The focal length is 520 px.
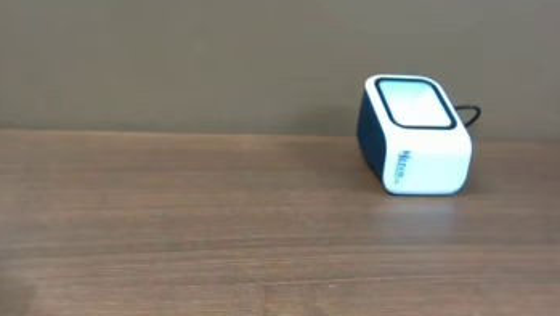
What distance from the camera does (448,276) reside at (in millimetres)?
419

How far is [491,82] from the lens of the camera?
2.226ft

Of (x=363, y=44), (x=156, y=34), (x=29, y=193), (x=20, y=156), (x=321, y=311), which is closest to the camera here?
(x=321, y=311)

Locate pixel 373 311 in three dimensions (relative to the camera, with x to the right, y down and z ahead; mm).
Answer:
(65, 109, 370)

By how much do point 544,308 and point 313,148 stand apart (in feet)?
0.964

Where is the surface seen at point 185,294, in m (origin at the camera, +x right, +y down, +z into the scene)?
(-0.068, 0.097, 0.361)

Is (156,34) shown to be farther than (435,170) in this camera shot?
Yes

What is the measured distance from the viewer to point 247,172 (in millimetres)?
540

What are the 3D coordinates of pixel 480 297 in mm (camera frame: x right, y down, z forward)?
(149, 105, 399)

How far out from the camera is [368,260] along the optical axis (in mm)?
426

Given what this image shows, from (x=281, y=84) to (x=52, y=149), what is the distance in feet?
0.891

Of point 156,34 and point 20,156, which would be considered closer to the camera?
point 20,156

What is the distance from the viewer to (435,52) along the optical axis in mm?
647

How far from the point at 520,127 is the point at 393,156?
0.947ft

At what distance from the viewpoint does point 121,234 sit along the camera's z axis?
414 mm

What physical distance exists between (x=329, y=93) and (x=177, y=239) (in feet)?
0.996

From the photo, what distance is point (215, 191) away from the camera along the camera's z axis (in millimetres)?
498

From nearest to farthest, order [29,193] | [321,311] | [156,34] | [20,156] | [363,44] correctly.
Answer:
[321,311] → [29,193] → [20,156] → [156,34] → [363,44]

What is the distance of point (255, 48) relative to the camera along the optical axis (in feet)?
1.983

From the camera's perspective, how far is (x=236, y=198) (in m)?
0.490

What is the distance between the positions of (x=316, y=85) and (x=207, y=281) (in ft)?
1.079

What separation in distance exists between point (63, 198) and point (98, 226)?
2.31 inches
